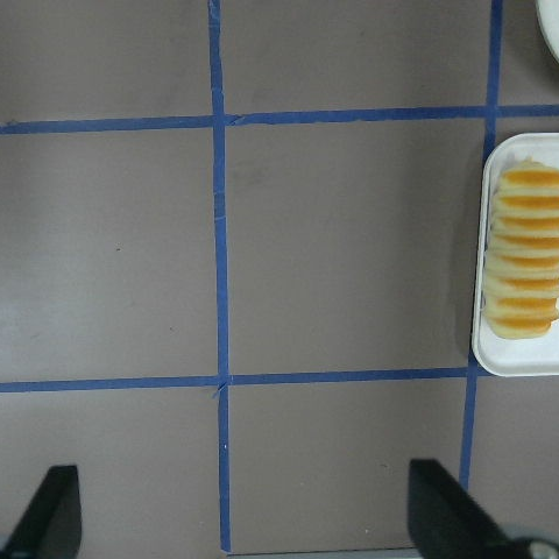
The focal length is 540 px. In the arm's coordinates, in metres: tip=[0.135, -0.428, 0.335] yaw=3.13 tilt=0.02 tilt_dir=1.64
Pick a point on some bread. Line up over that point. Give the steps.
Bread: at (522, 274)
Going straight down, the gripper lands at: (213, 292)
Gap right in the image ≈ 0.259 m
Gap up in the image ≈ 0.017 m
Image right, in the arm's axes = (cos(yaw), sin(yaw)) = (cos(3.13), sin(3.13)) = (-1.000, 0.012)
Image up, in the arm's axes = (-sin(yaw), cos(yaw)) = (-0.012, -1.000)
Move = gap right * image right + gap up * image up = 0.259 * (-1.000, 0.012) + 0.017 * (-0.012, -1.000) = (-0.259, -0.014) m
Target = tip + move = (0.135, -0.428) + (-0.259, -0.014) = (-0.124, -0.442) m
Length of the move = sqrt((-0.259)^2 + (-0.014)^2) = 0.259 m
Lined up before moving (within 0.02 m)? 0.259 >= 0.02, so no
